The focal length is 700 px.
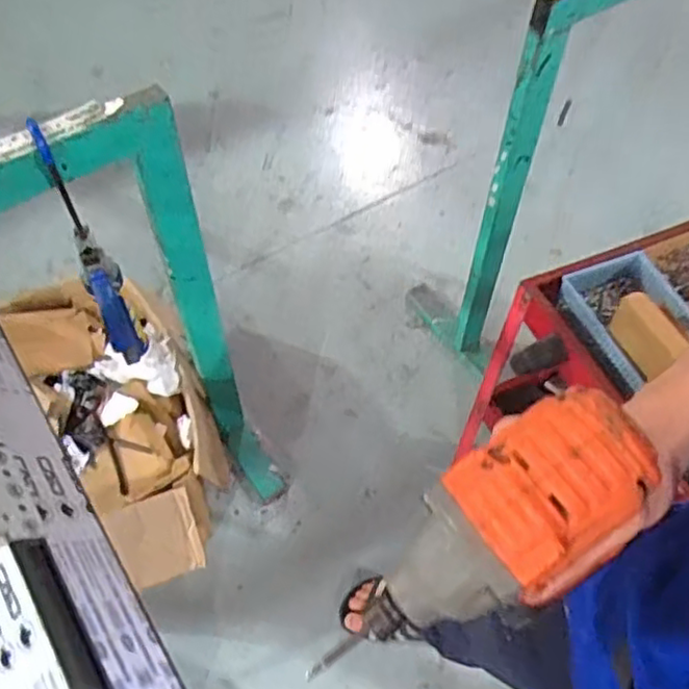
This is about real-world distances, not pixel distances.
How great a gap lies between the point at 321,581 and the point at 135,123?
92.2 centimetres

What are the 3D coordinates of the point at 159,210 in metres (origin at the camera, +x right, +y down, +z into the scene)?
(-0.242, -0.175, 0.916)

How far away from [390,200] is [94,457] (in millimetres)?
1174

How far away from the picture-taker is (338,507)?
1.45 m

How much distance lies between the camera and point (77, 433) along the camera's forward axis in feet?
4.01

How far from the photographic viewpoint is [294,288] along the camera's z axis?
1794 mm

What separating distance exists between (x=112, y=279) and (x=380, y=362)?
82.4 centimetres

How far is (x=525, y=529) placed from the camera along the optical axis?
284 mm

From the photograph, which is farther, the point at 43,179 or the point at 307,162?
the point at 307,162

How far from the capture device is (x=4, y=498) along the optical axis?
457 millimetres

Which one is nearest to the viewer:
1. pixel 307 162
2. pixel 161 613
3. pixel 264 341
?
pixel 161 613

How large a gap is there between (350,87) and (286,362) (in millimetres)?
1264

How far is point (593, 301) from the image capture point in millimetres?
949

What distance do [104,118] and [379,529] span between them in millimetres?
955

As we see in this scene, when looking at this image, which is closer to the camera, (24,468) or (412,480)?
(24,468)

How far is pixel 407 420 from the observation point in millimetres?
1573

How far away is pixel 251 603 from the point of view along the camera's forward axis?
1320 millimetres

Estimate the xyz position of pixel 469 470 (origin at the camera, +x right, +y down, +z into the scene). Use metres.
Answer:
(0.054, 0.055, 0.302)

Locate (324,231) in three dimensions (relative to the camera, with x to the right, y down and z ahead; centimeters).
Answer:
(-5.7, -31.6, 195.9)

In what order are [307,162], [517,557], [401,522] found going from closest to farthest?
[517,557], [401,522], [307,162]

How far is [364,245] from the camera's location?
6.281 ft

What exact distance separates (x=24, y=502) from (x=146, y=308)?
966 mm

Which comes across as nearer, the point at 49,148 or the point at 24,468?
the point at 24,468
